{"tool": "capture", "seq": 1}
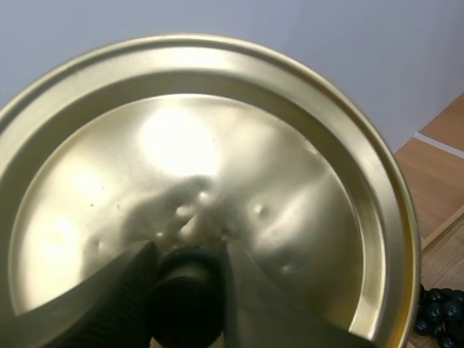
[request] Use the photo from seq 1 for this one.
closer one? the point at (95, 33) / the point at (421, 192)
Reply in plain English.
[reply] In the comparison between the point at (95, 33) and the point at (421, 192), the closer to the camera is the point at (95, 33).
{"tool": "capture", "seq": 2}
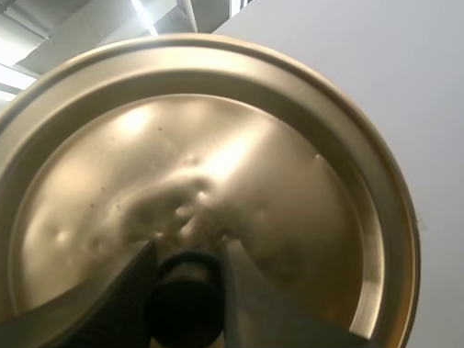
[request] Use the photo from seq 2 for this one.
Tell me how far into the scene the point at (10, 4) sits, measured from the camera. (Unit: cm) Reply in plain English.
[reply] The distance from the camera to the point at (10, 4) is 194.6 centimetres.
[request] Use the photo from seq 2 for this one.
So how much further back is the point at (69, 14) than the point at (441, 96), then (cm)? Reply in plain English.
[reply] The extra depth of the point at (69, 14) over the point at (441, 96) is 188.6 centimetres.
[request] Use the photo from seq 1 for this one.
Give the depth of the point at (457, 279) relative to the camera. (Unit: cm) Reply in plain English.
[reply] The distance between the lens and the point at (457, 279) is 44.5 centimetres.
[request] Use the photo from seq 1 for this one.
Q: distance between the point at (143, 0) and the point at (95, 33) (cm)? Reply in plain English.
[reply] The point at (95, 33) lies at a distance from the point at (143, 0) of about 5.2 centimetres.
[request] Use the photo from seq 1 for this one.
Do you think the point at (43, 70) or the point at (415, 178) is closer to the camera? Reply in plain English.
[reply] Weighing the point at (43, 70) against the point at (415, 178) for camera distance, the nearer is the point at (43, 70).
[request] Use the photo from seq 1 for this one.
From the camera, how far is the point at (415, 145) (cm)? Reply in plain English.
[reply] The camera depth at the point at (415, 145) is 61.6 centimetres.
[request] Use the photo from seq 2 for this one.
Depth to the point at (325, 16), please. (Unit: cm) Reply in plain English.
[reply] From the lens, the point at (325, 16) is about 42.5 centimetres away.
